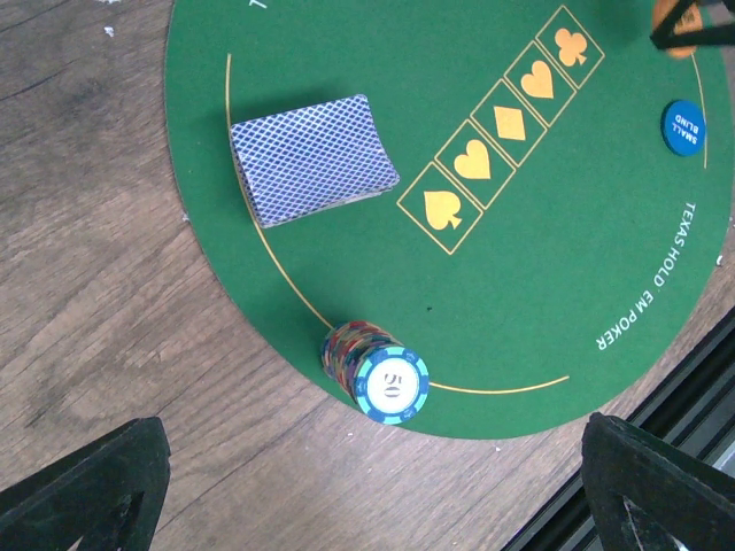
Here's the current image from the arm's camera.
What gripper opening do I need for the blue-and-white diamond-backed card (m)?
Answer:
0.061 m
Tell me the distance between the camera and the blue disc at (x=685, y=129). [m]
Answer:
0.396 m
I need the length of the blue-and-white diamond-backed card. [m]
Answer:
0.087 m
What's the z-distance of the blue-and-white diamond-backed card from the camera (m)?
Answer:
0.269 m
